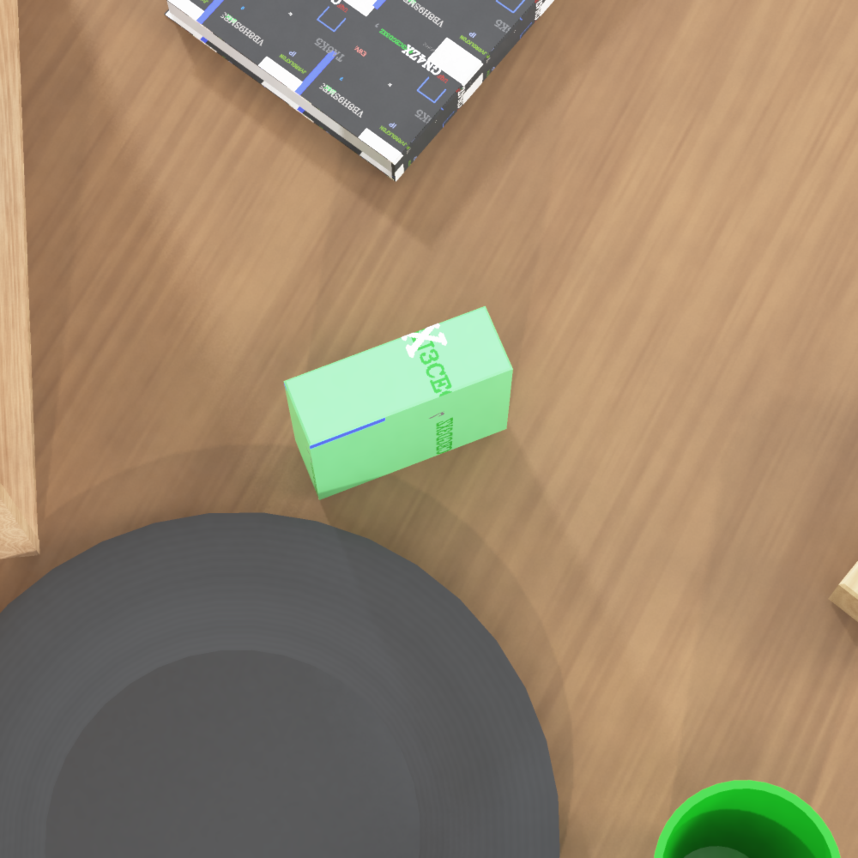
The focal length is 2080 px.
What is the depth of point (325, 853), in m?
0.816
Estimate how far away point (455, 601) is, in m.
0.834
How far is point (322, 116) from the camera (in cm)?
91.3
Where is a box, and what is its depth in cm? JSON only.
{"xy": [401, 402], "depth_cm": 80.0}
